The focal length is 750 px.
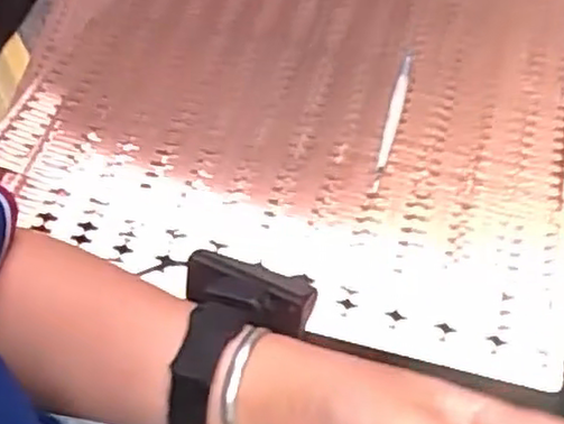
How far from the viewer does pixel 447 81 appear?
61.2 cm

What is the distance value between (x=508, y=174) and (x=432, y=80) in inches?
4.12

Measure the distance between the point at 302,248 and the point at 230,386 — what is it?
18.1cm

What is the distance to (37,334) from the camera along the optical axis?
37.7 centimetres

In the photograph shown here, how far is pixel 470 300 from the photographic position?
504 millimetres

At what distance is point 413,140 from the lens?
0.58 metres

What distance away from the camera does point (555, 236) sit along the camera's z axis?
1.735 feet

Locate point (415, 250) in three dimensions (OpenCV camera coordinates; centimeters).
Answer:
(9.3, 2.6, 52.6)

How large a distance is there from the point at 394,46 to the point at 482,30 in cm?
7.9

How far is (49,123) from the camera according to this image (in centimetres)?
59.8

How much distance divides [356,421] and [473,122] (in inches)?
13.46

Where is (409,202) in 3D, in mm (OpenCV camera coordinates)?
(93, -7, 548)

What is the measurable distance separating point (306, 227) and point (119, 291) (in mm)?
187

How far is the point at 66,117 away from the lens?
0.60 metres

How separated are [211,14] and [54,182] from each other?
21.4cm

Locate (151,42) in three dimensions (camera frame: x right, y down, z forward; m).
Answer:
(-0.112, -0.146, 0.635)

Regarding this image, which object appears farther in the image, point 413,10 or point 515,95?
point 413,10

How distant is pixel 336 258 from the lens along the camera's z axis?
0.52m

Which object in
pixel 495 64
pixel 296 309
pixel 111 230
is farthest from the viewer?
pixel 495 64

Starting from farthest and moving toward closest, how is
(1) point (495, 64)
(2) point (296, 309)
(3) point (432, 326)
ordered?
(1) point (495, 64) > (3) point (432, 326) > (2) point (296, 309)

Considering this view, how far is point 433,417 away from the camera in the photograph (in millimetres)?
305

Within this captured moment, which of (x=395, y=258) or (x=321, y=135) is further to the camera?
(x=321, y=135)

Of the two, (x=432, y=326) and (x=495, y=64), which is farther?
(x=495, y=64)
